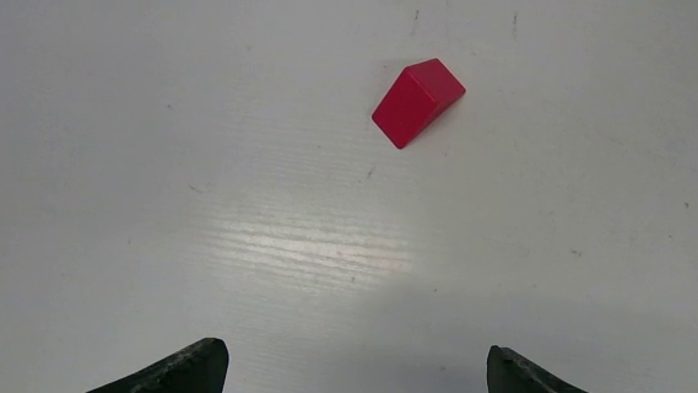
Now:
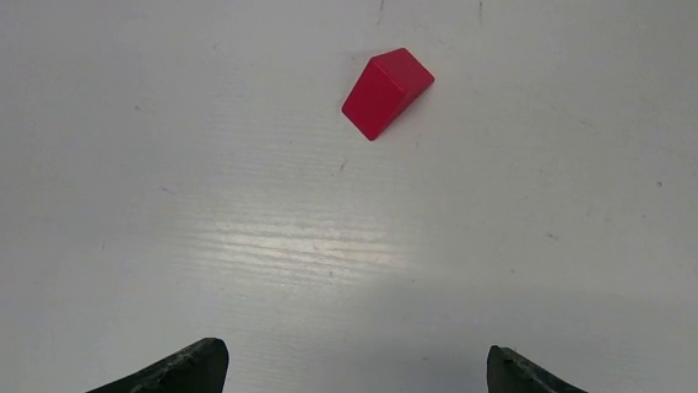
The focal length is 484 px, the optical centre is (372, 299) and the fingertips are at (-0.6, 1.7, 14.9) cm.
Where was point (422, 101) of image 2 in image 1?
[452, 112]
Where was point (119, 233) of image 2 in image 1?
[143, 230]
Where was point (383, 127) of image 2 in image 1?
[412, 136]
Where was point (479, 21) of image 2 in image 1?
[513, 36]
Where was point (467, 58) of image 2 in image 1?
[500, 71]
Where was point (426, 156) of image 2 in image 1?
[454, 167]
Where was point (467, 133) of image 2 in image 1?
[496, 146]
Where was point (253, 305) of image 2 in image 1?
[274, 307]
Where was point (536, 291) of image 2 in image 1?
[557, 306]
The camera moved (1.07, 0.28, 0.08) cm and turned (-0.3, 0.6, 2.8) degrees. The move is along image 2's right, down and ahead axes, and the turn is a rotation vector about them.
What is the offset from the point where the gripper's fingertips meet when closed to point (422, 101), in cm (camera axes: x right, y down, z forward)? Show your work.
Same point in image 1: (452, 112)
Lens distortion: small
Corrected for the turn = (452, 112) rotated by (0.3, -0.6, -2.8) degrees = (438, 106)
Disparity in x = 438 − 422 = 16 px
Pixels from centre = 438 − 372 = 66 px
Depth = (focal length × move right − pixels from centre × move ahead) ÷ disparity = (484 × 1.07 − 66 × 0.08) ÷ 16 = (517.88 − 5.28) ÷ 16 = 512.6 ÷ 16 = 32.0 cm
Right of the camera = (x − centre x) × depth ÷ focal length = (422 − 372) × 32.0 ÷ 484 = 3.3 cm
Down from the camera = (y − centre y) × depth ÷ focal length = (101 − 299) × 32.0 ÷ 484 = -13.1 cm
Offset = (right, down, depth) − fingertips = (3.3, -13.1, 32.0) − (-0.6, 1.7, 14.9) = (3.9, -14.8, 17.1) cm
Between the fingers? no
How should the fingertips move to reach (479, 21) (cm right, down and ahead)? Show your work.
Same point in image 1: (513, 36)
Lens distortion: small, but the point shifts too little to triangulate reliably
Estimated depth ≈ 31.1 cm
Right of the camera ≈ 6.9 cm
Down from the camera ≈ -18.1 cm
Offset = (right, down, depth) − fingertips = (6.9, -18.1, 31.1) − (-0.6, 1.7, 14.9) = (7.5, -19.8, 16.2) cm
Between the fingers? no
